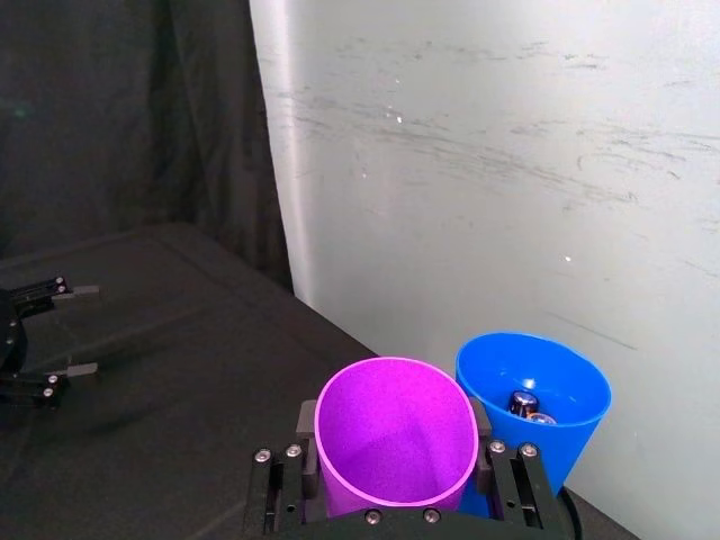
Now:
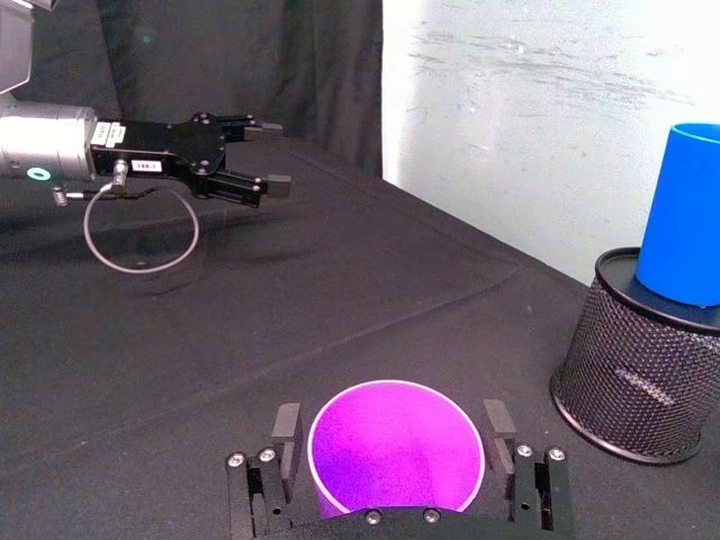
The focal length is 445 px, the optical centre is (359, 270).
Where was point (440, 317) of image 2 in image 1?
hidden
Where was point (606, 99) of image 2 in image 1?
[483, 172]
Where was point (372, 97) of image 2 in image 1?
[264, 165]
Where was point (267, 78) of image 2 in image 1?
[142, 162]
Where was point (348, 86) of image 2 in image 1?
[236, 157]
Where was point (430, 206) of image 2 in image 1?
[310, 310]
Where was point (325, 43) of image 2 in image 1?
[204, 118]
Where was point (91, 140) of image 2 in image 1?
out of view
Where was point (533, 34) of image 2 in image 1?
[409, 105]
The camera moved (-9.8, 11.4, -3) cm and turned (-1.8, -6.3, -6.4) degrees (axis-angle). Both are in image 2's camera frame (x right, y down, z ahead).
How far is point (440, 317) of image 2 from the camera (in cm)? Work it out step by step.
Match in image 1: hidden, so can't triangulate
Depth: about 36.8 cm
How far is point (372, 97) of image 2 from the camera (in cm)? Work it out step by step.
Match in image 1: (264, 165)
Lens distortion: small
Without the rotation = (264, 165) rotated by (1.8, 6.3, 6.4) degrees = (326, 145)
Shift in y = 145 - 97 = 48 px
Pixels from centre = 145 - 270 = -125 px
Depth = (focal length * move down - pixels from centre * move ahead) / shift = (445 * 11.4 - (-125) * (-3)) / 48 = (5073 - 375) / 48 = 4698 / 48 = 97.9 cm
